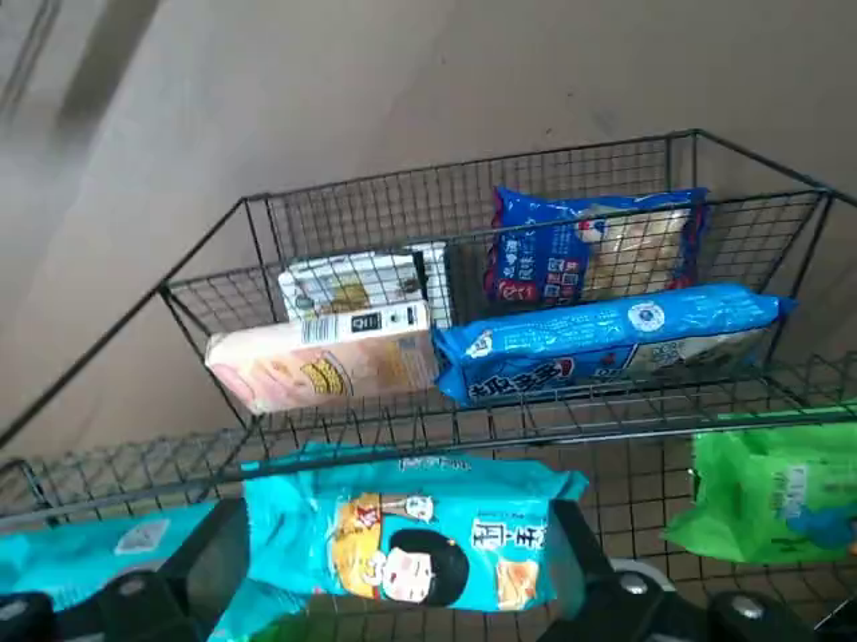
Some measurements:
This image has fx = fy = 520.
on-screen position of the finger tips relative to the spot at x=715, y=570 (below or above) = above
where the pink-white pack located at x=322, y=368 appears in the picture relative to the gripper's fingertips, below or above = above
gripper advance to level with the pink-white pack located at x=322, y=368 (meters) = 0.211
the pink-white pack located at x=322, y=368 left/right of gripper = left
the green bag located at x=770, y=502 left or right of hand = right
